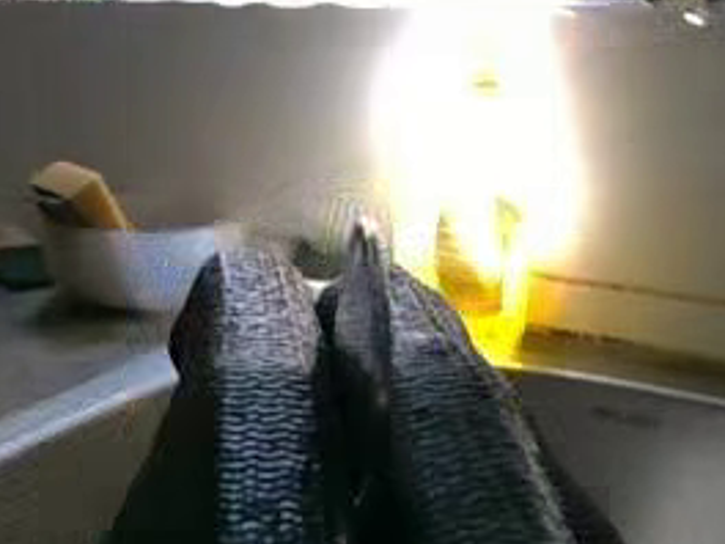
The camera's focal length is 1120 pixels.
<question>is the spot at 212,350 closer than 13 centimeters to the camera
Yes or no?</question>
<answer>Yes.</answer>
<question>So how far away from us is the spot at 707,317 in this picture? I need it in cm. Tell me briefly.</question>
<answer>The depth of the spot at 707,317 is 60.8 centimeters.</answer>
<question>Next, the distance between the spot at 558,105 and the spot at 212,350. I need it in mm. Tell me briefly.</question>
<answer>The distance separating the spot at 558,105 and the spot at 212,350 is roughly 563 millimeters.</answer>
